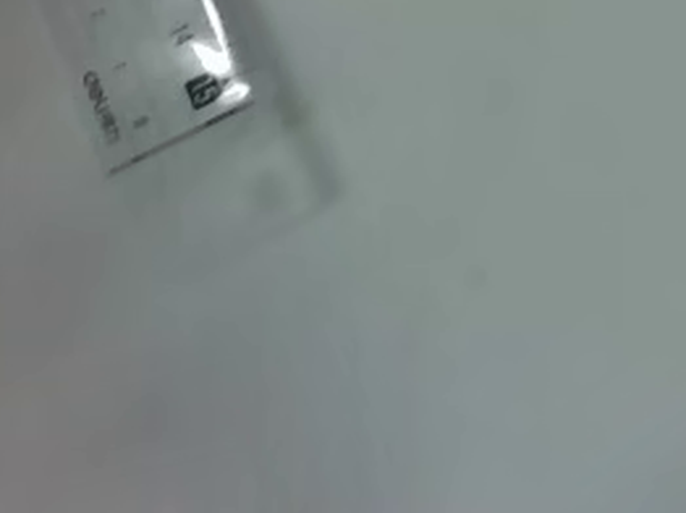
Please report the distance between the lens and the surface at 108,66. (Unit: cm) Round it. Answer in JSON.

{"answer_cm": 24}

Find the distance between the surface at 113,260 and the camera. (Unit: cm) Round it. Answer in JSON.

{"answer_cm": 25}

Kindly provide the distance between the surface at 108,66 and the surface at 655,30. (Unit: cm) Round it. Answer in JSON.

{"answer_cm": 8}

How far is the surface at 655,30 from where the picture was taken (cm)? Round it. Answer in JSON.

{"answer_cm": 24}

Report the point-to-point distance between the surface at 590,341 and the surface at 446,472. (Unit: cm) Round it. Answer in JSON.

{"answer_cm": 3}

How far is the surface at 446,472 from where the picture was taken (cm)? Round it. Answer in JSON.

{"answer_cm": 24}

